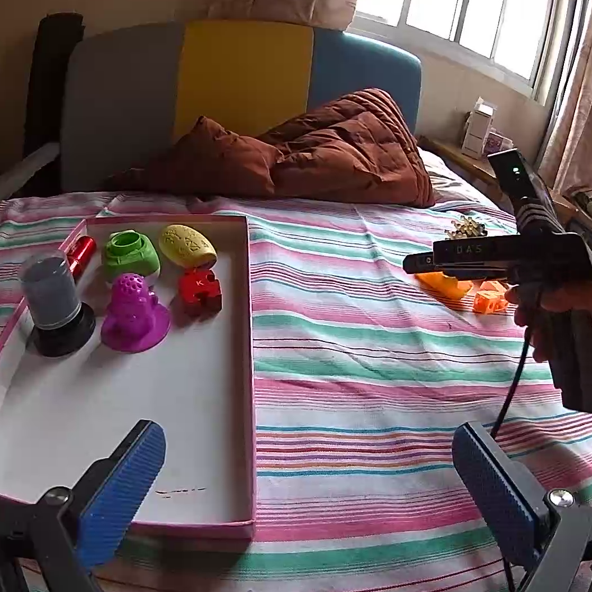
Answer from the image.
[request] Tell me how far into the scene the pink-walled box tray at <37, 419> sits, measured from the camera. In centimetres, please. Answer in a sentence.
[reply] The z-distance from the camera to the pink-walled box tray at <37, 419> is 16.9 cm.
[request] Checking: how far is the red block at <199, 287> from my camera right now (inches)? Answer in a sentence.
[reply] From the lens, the red block at <199, 287> is about 10.6 in away.
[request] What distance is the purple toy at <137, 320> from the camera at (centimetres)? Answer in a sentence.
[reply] The estimated depth of the purple toy at <137, 320> from the camera is 22.7 cm.
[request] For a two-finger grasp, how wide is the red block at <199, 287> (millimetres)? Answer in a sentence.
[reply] The true width of the red block at <199, 287> is 34 mm.
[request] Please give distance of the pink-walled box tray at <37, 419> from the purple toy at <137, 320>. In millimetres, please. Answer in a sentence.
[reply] From the pink-walled box tray at <37, 419> to the purple toy at <137, 320> it is 103 mm.
